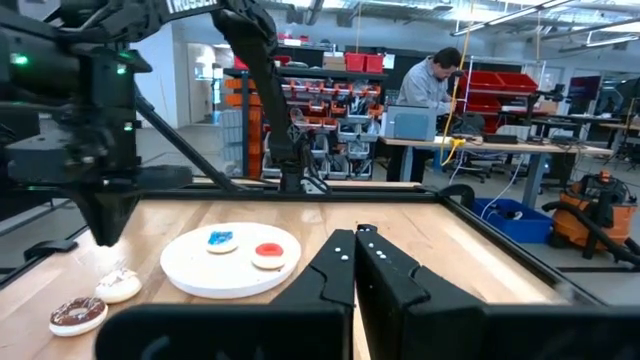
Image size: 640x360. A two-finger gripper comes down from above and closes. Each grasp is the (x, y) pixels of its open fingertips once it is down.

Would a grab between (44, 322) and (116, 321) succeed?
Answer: Yes

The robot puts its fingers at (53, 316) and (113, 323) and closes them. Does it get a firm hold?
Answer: Yes

